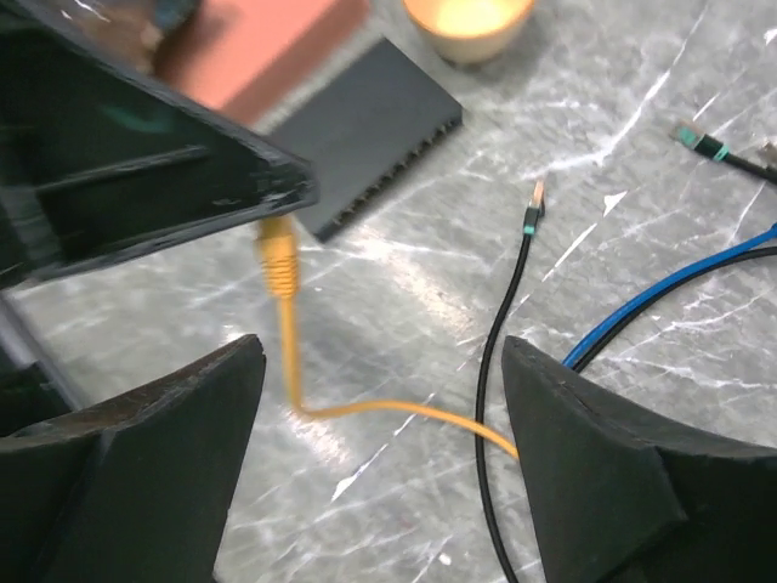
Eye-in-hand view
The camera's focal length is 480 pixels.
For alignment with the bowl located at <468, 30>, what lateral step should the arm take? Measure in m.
For the bowl located at <468, 30>: 0.056 m right.
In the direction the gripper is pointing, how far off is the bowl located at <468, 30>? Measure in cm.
29.6 cm from the fingertips.
